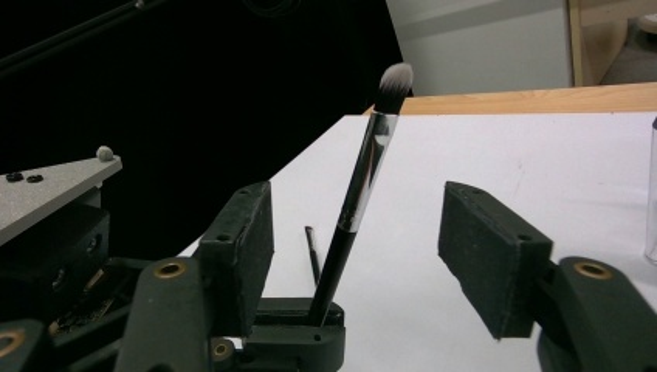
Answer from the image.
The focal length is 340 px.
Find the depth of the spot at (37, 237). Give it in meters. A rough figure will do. It's 0.11 m away.
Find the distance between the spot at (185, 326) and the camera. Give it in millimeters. It's 53 mm away.
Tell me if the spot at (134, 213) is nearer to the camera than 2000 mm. yes
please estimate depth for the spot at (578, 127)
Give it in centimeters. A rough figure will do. It's about 34 cm away.
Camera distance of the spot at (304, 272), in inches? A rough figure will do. Somewhere near 14 in.
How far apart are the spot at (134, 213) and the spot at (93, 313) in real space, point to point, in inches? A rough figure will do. Straight line: 47 in.
